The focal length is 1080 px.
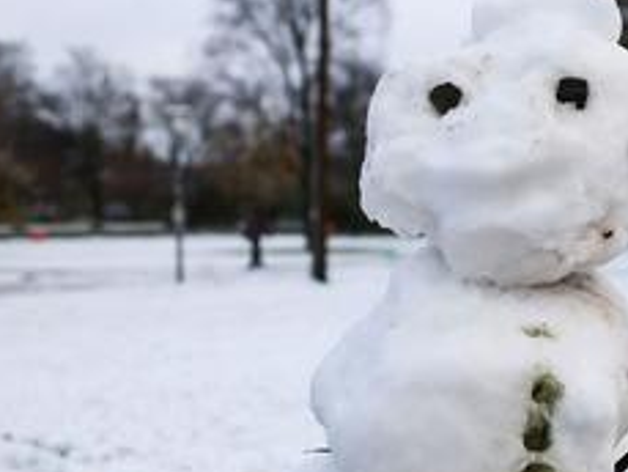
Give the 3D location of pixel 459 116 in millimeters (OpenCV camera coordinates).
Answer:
(324, -265, 2379)

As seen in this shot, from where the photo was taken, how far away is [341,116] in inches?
1639

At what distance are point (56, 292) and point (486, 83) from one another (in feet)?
53.3

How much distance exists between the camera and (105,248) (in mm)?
35200

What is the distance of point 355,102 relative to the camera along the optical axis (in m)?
42.0

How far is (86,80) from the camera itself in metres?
69.7

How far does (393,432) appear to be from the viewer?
2.24m

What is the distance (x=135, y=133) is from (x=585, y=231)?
66181 mm

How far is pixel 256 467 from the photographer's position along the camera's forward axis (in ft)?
24.0

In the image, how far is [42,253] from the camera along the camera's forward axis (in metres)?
32.5

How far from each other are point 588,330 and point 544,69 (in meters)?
0.58

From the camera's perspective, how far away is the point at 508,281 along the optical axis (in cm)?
237

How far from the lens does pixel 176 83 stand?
208 feet

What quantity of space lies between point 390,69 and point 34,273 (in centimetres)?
2244

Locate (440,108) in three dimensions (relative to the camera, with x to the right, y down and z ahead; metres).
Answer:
(0.29, -0.29, 2.47)

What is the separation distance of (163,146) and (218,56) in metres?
30.5

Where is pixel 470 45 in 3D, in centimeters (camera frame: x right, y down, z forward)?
(37, -45, 250)
